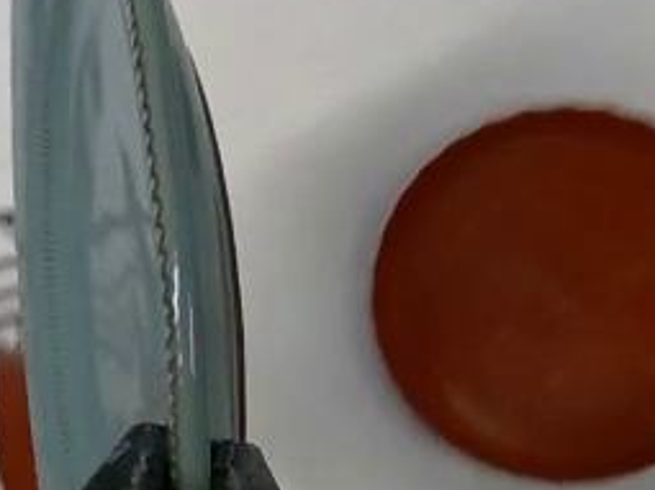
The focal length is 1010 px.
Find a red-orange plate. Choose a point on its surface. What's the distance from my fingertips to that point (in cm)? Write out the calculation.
Where the fingertips would meet: at (192, 456), depth: about 14.9 cm
Red-orange plate: at (574, 280), depth: about 46.9 cm
Forward = object depth - fingertip depth = 46.9 - 14.9 = 32.0 cm
Right of the fingertips: about 16.4 cm
Down from the fingertips: about -4.6 cm
Straight-line distance = sqrt(forward^2 + right^2 + down^2) = sqrt(32.0^2 + 16.4^2 + (-4.6)^2) = 36.3 cm
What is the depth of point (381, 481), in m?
0.481
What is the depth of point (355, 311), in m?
0.493
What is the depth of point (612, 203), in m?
0.467
